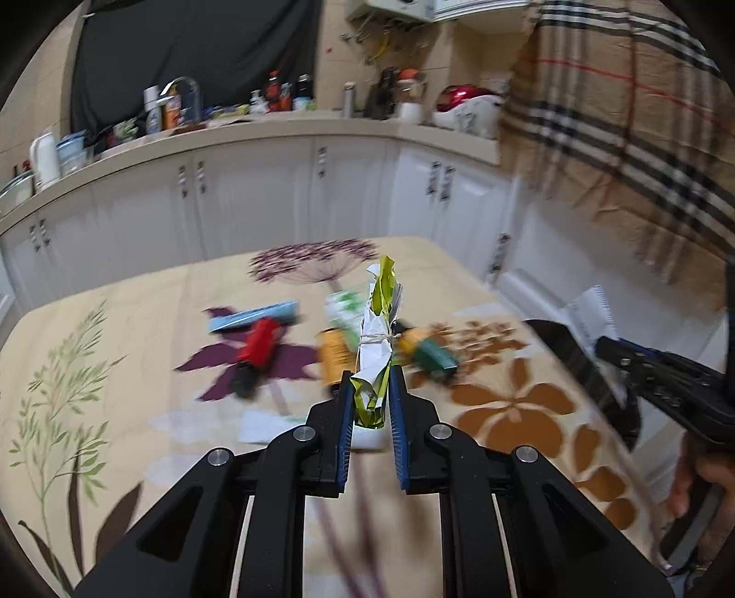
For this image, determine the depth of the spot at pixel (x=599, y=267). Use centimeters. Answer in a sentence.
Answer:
Looking through the camera, the spot at pixel (x=599, y=267) is about 43.6 centimeters away.
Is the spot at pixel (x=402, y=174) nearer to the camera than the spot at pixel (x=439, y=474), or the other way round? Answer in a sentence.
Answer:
When the spot at pixel (x=439, y=474) and the spot at pixel (x=402, y=174) are compared by distance to the camera, the closer is the spot at pixel (x=439, y=474).
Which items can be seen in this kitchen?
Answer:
Visible items include a patterned table covering, white cabinets, a faucet, a plaid cloth, a white jug, and assorted bottles and containers on the counter.
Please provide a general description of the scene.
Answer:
The photo shows a kitchen with white cabinets along a curved-looking counter and a table with a plant-patterned covering in the foreground. Several small colourful items lie on the table, and a black gripper reaches in from the bottom of the view. A hand holding a black device is visible at the right edge.
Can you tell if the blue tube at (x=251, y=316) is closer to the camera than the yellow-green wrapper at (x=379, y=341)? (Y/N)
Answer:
N
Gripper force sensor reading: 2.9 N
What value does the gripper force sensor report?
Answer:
2.9 N
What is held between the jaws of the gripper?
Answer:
A crumpled green and white wrapper.
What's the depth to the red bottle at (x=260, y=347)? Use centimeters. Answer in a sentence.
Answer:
Relative to the camera, the red bottle at (x=260, y=347) sits at a depth of 20.2 centimeters.
